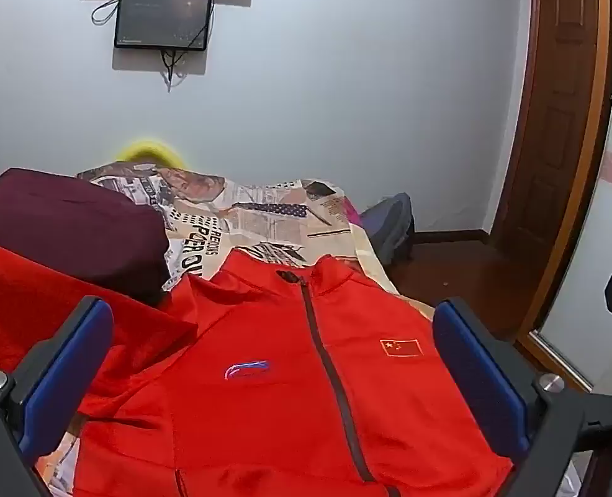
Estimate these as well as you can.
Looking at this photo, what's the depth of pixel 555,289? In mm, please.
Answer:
approx. 1270 millimeters
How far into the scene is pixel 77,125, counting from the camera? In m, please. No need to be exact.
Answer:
approx. 1.39 meters
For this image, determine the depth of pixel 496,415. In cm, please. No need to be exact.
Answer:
approx. 8 centimeters
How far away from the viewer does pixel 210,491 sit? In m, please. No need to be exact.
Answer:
approx. 0.26 meters
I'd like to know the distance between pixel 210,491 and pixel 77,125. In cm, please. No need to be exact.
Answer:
approx. 164 centimeters
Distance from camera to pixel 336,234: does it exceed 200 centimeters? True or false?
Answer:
false
